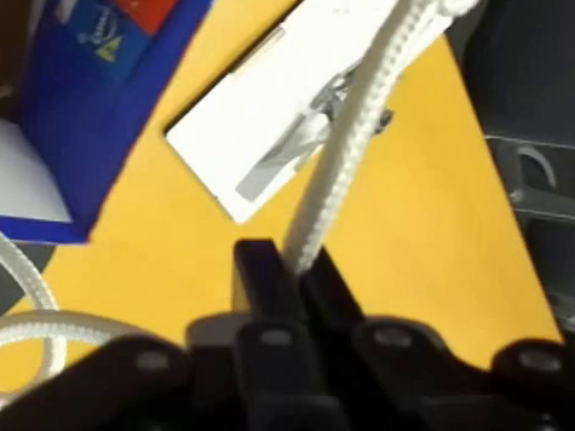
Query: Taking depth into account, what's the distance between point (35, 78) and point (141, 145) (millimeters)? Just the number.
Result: 338
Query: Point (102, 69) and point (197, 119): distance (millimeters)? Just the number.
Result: 400
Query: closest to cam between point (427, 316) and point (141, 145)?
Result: point (141, 145)
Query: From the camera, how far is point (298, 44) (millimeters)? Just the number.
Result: 807
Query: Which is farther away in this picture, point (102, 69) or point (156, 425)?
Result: point (102, 69)
